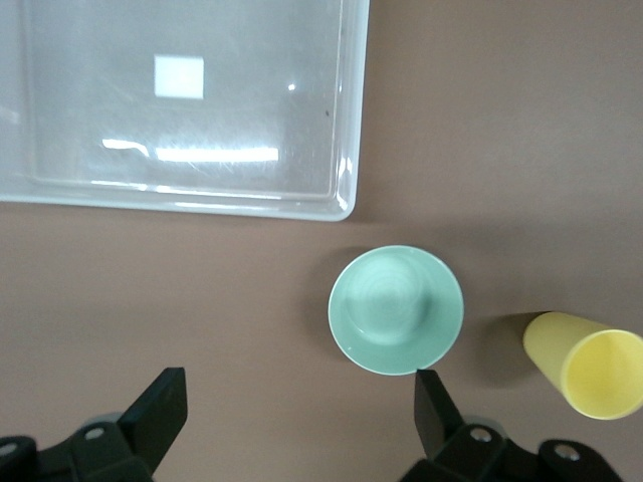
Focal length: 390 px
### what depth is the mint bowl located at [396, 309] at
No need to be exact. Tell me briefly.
Close to 15 inches.

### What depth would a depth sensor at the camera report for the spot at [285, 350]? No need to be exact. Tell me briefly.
About 16 inches.

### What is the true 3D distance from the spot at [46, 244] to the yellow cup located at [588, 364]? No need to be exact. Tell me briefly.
Around 21 inches.

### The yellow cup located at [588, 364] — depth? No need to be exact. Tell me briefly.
Looks like 14 inches.

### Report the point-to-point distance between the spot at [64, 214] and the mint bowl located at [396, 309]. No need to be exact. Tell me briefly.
My estimate is 13 inches.

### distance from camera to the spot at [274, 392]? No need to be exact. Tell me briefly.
Roughly 16 inches.

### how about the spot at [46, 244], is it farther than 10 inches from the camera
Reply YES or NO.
YES

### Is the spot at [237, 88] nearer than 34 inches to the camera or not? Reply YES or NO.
YES

